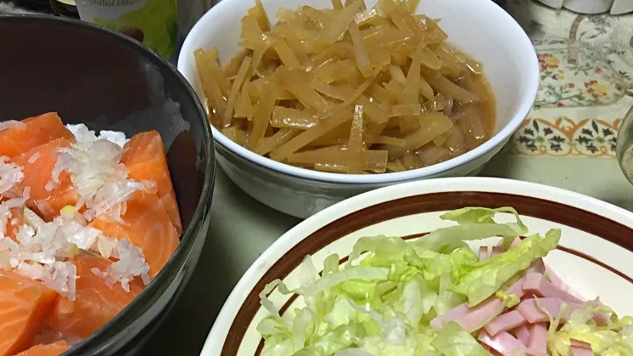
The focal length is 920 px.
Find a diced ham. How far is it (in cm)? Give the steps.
Pixel: (470, 314)
Opposite edges: (431, 324), (502, 307)
Size in the image = √((502 − 431)² + (324 − 307)²) = 73 px
Real size ≈ 2.6 cm
Distance from the camera = focal length × real size / size in the image = 920 × 2.6 / 73 = 32.8 cm
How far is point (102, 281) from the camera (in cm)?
34.9
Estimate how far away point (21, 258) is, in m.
0.362
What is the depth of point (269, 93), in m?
0.428
